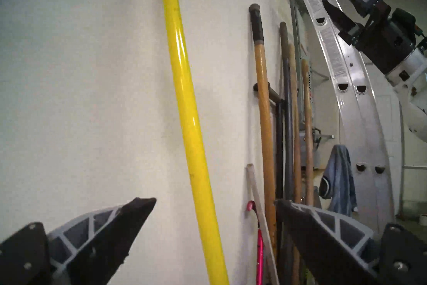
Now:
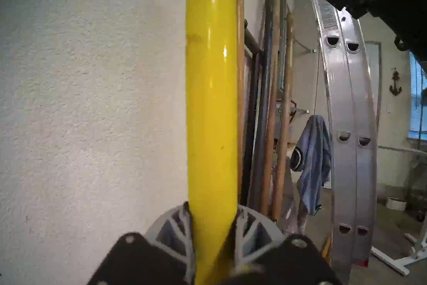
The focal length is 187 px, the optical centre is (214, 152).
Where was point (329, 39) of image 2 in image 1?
[340, 85]
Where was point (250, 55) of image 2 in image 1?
[274, 104]
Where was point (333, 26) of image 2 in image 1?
[343, 73]
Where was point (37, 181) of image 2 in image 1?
[145, 221]
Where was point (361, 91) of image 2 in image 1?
[372, 127]
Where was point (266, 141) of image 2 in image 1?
[294, 175]
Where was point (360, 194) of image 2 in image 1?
[381, 217]
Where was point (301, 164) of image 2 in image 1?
[330, 192]
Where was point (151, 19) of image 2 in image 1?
[204, 102]
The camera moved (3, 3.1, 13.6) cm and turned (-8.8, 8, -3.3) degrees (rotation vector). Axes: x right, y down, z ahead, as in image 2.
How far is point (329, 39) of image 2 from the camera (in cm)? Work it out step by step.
Match in image 1: (340, 85)
Lens distortion: too large to triangulate
Depth by eye ≈ 54.1 cm
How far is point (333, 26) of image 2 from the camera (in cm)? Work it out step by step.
Match in image 1: (343, 73)
Lens distortion: too large to triangulate
Depth by eye ≈ 52.7 cm
